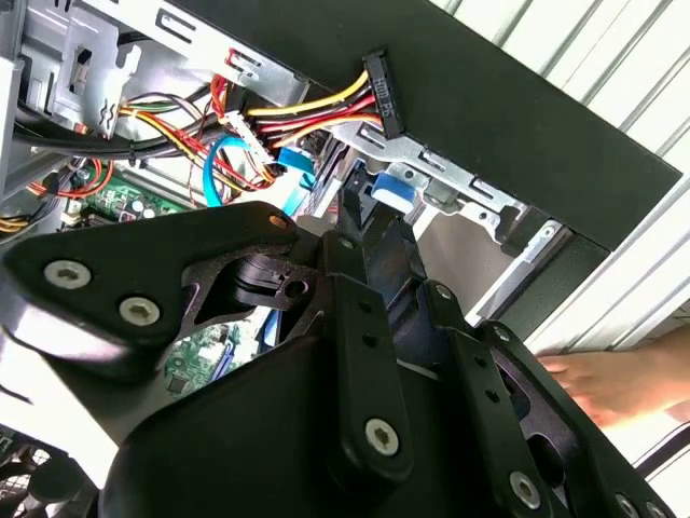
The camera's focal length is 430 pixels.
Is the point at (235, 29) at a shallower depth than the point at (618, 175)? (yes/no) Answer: Yes
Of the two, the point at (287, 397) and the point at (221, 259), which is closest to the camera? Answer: point at (287, 397)
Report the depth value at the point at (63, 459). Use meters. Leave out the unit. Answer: 0.346
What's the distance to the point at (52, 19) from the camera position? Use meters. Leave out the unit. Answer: 0.261
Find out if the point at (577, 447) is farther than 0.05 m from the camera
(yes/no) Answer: Yes
